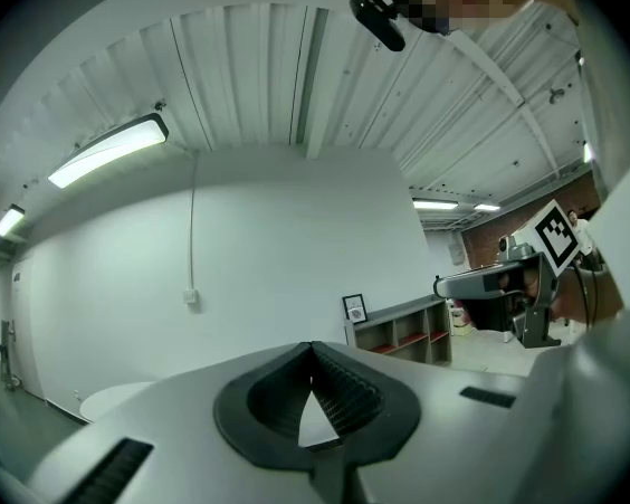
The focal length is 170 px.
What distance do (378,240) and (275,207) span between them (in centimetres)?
84.9

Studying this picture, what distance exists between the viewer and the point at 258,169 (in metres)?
1.301

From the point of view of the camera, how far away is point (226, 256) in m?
1.073

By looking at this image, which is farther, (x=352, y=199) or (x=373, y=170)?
(x=373, y=170)

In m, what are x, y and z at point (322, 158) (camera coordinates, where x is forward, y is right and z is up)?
(1.455, 0.069, 0.866)

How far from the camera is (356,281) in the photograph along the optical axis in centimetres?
120.2

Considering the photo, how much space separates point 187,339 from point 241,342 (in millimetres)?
390

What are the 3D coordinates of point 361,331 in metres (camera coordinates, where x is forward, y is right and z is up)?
(1.106, 0.334, -0.563)

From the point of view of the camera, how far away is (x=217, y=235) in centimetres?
109.8

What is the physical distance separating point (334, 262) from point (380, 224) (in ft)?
1.778

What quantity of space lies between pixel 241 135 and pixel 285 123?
0.392 meters

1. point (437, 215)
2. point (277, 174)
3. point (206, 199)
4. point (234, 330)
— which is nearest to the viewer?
point (234, 330)

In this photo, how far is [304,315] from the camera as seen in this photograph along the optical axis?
106.9cm

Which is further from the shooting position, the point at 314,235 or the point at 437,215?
the point at 437,215

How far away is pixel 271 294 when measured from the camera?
1.066 metres

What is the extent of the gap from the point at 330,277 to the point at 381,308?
467mm

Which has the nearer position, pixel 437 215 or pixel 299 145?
pixel 299 145

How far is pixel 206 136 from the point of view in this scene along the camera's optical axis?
3.718 ft

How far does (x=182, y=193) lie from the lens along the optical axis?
1122mm

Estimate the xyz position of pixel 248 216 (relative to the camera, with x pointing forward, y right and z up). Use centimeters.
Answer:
(117.7, -48.4, 26.6)

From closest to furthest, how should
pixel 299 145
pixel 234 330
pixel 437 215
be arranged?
pixel 234 330 → pixel 299 145 → pixel 437 215

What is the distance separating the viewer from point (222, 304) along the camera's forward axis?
98.7 cm

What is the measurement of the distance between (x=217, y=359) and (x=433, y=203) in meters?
3.107
